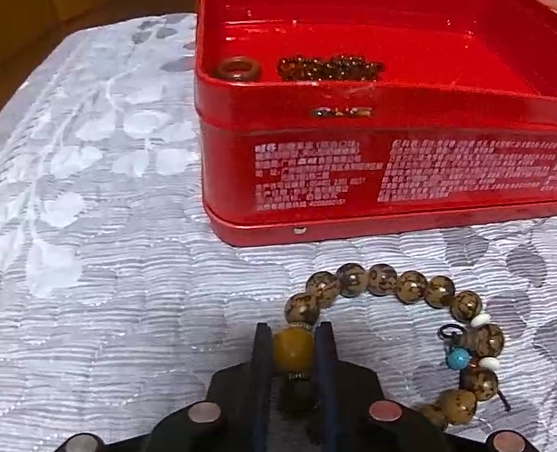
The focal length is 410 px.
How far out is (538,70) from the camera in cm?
24.9

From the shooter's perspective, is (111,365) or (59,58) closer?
(111,365)

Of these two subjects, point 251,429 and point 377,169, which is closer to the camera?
point 251,429

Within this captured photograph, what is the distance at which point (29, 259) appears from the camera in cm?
14.3

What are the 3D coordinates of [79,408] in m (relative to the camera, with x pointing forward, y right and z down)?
(0.108, -0.064, 0.058)

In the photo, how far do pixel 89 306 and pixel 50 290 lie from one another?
0.77 inches

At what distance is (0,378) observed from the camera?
11.0 centimetres

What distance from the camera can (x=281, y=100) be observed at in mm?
106

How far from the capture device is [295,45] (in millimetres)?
272

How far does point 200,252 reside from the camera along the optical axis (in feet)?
0.49

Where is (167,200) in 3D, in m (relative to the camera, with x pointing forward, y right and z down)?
(0.167, -0.047, -0.011)

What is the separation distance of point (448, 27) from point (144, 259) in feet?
1.07

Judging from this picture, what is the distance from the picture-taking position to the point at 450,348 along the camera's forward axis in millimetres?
123

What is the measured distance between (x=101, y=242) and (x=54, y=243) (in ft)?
0.07

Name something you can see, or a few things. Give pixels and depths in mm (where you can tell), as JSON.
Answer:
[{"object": "brown wooden-bead bracelet", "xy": [411, 286]}, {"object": "bedspread", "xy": [63, 243], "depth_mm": 149}, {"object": "brown ring", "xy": [237, 68]}, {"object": "open red tin", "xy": [423, 170], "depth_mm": 133}]

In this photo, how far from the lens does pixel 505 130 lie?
12.2cm

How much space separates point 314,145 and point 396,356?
0.07 metres

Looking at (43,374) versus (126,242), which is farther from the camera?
(126,242)
